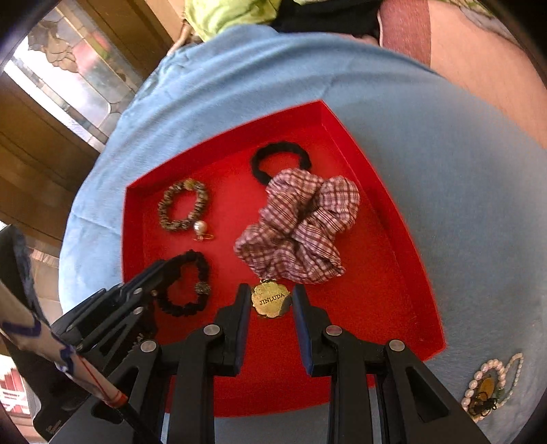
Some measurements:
From where the picture was taken, the spot at (221, 264) is about 0.176 metres away.
From where the picture was taken, the spot at (92, 245) is about 0.237 metres away.
From where the picture was taken, the spot at (146, 313) is about 0.104 metres away.
From where the picture was taken, the spot at (347, 86) is about 0.217 metres away.
